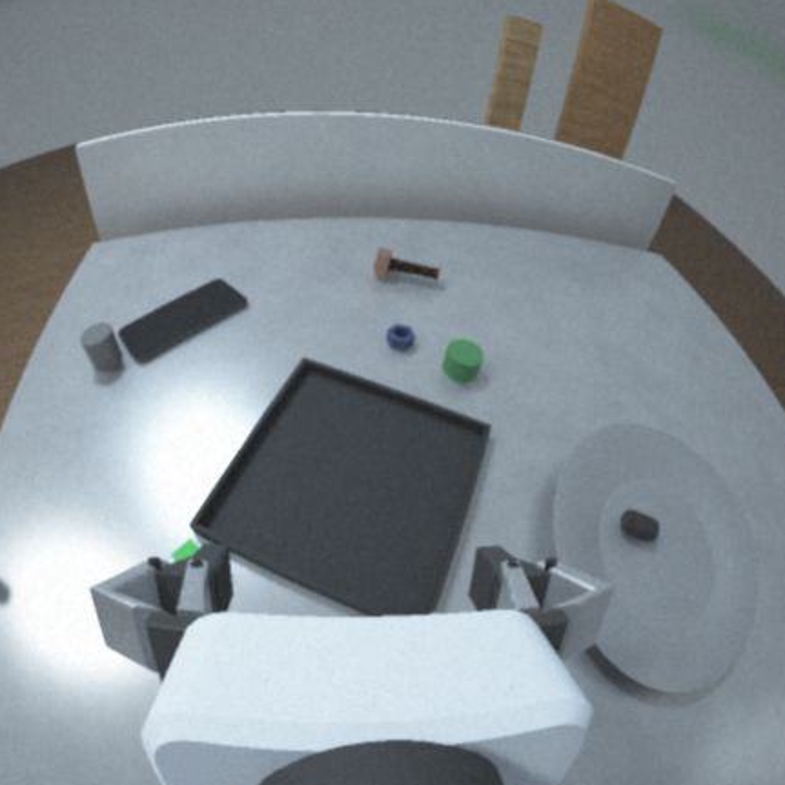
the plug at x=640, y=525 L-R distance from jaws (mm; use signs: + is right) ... +252
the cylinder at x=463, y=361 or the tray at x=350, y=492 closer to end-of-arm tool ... tray
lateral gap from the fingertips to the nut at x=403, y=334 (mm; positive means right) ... +68
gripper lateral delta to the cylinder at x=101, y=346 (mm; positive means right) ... -236
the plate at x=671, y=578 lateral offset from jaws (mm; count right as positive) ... +290
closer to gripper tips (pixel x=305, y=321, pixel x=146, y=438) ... pixel x=146, y=438
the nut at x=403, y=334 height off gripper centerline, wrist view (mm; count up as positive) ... +93
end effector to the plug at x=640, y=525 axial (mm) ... 129
